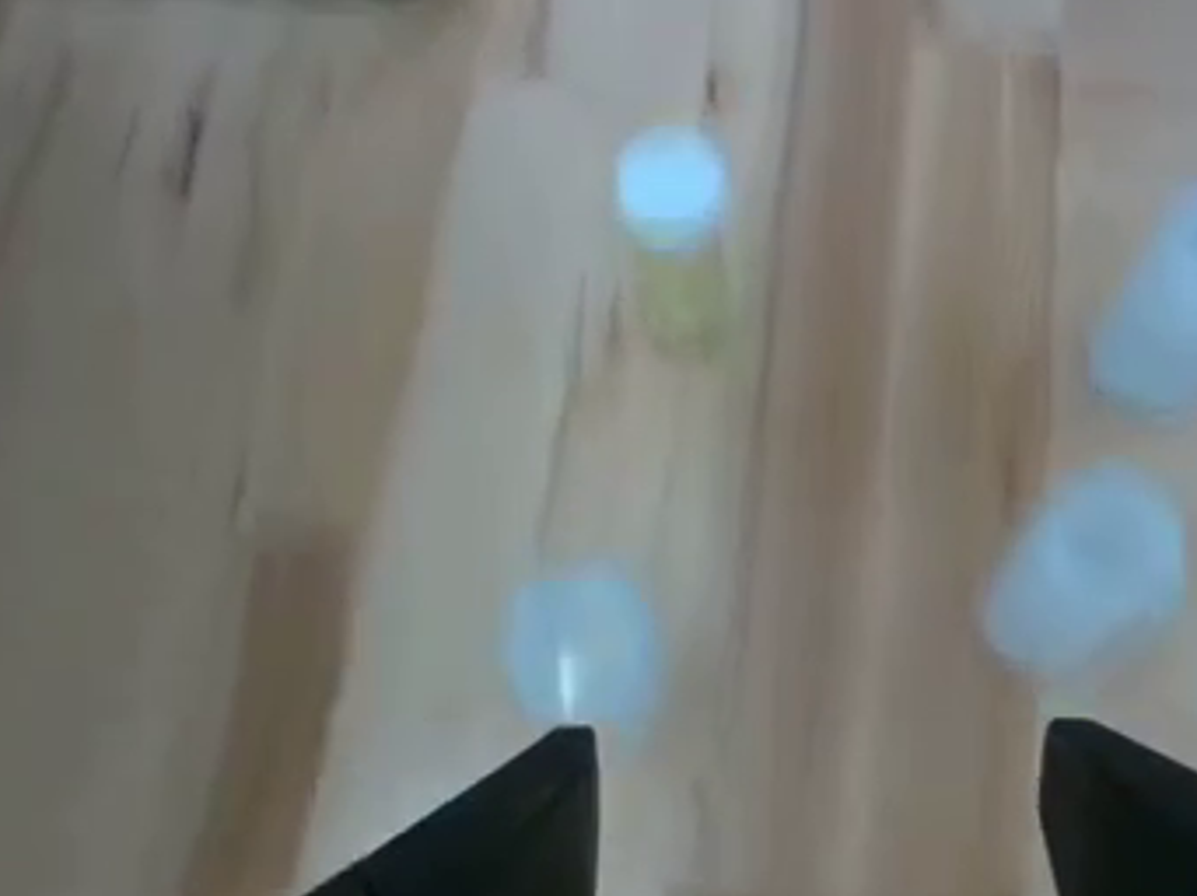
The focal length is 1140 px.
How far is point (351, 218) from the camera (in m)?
0.330
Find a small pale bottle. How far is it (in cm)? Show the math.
Pixel: (670, 162)
Opposite edges: (628, 241), (722, 241)
Apparent size = 722 − 628 = 94 px
Physical size ≈ 2.2 cm
Distance from the camera = focal length × physical size ÷ apparent size = 1140 × 2.2 ÷ 94 = 26.7 cm
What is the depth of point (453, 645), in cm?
29.1
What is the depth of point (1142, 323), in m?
0.271
